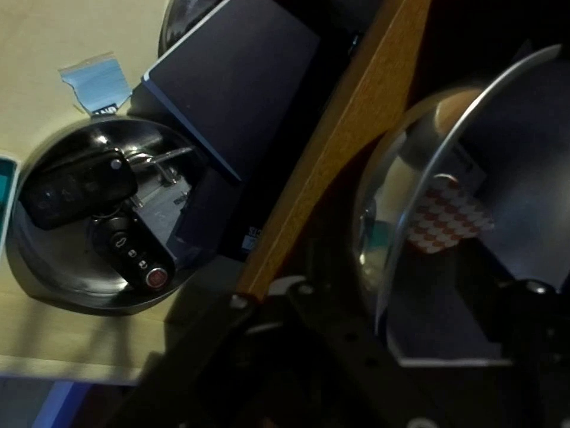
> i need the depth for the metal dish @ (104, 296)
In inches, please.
13 in from the camera.
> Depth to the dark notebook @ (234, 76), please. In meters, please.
Its depth is about 0.30 m.
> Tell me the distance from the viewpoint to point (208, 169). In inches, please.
About 12 in from the camera.
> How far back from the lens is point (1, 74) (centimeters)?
Somewhere near 25 cm.
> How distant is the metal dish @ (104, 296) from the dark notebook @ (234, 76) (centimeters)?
Close to 18 cm.
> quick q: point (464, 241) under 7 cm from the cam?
No
